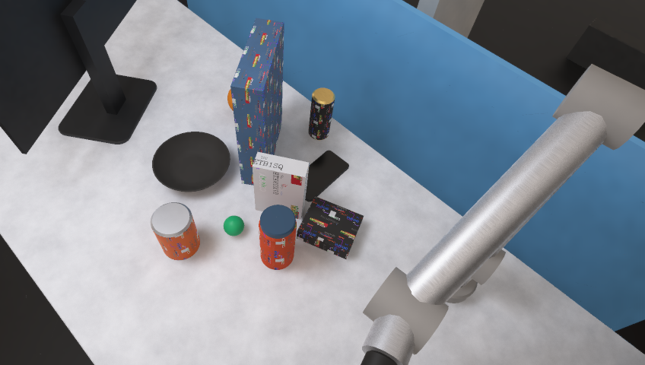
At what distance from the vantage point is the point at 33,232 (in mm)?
832

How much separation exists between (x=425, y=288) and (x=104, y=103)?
866 millimetres

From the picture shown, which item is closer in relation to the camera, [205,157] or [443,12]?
[205,157]

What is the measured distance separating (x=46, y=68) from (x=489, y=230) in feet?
2.704

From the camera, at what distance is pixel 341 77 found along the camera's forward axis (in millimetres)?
1346

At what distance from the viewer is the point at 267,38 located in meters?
0.782

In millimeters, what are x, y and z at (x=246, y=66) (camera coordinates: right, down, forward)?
(-136, -206, 732)

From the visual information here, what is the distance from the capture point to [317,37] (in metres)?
1.318

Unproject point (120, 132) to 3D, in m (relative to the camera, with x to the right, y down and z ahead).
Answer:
(-0.481, -0.119, 0.982)

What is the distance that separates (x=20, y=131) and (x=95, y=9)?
32.8cm

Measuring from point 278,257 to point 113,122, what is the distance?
55.5 cm

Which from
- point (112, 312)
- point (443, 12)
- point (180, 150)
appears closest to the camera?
point (112, 312)

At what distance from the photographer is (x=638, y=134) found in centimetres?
226.8

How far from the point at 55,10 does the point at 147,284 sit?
21.61 inches

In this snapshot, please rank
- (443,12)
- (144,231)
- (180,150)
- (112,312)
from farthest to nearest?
(443,12)
(180,150)
(144,231)
(112,312)

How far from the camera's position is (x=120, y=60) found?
1.134 m

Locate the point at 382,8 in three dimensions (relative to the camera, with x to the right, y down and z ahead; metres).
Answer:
(0.158, -0.454, 1.075)

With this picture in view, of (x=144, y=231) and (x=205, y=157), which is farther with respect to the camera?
(x=205, y=157)

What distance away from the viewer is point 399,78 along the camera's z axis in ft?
3.853

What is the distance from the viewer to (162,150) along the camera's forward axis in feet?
3.080

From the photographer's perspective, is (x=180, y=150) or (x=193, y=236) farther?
(x=180, y=150)

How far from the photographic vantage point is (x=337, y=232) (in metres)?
0.858

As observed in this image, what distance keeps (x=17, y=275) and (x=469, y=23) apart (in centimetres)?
235.3
